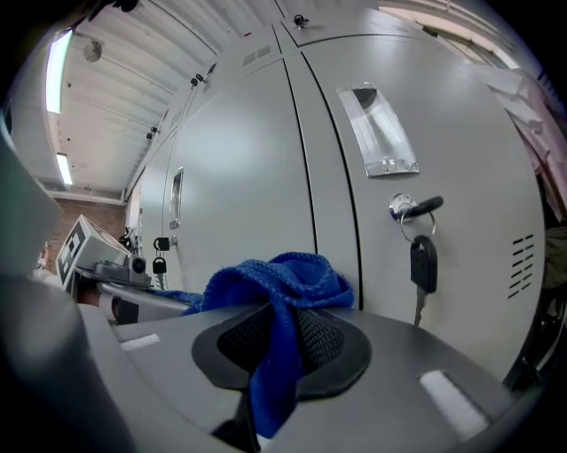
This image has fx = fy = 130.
Prompt: How far does the spot at (281, 115) lie from the point of view of this shot?
Response: Around 120 mm.

Prompt: camera to the spot at (385, 227) distance pls
Response: Approximately 79 mm.

Prompt: How far apart are the spot at (281, 115) and the spot at (259, 228) in real space, point to point?
Response: Somewhere around 123 mm.

Prompt: camera-to-spot at (237, 253) minus camera-to-spot at (349, 176)?
Response: Close to 38 mm.

